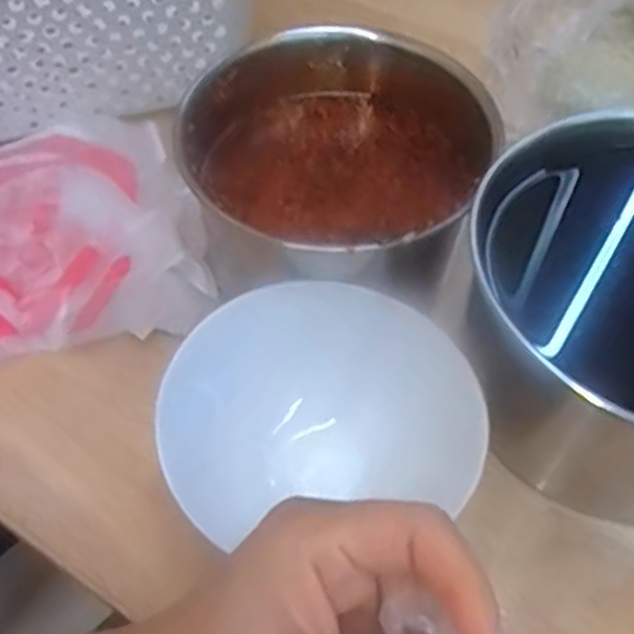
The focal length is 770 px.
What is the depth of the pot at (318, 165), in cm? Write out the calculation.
Edge pixels: (174, 144), (502, 144)
Actual span ~ 18.3 cm
Span in pixels = 502 - 174 = 328 px
Distance = focal length * actual span / span in pixels = 770 * 18.3 / 328 = 43.0 cm
